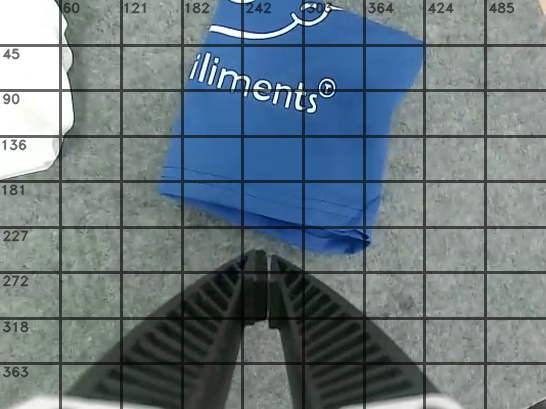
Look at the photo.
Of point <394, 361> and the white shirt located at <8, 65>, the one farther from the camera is the white shirt located at <8, 65>.
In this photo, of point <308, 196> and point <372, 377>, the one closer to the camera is point <372, 377>.
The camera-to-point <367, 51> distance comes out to 29.7 centimetres.
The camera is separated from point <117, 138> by 28.7 centimetres.
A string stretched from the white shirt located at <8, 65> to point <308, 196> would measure 18.3 centimetres.
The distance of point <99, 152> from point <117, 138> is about 1.3 centimetres.
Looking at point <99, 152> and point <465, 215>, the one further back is point <465, 215>.
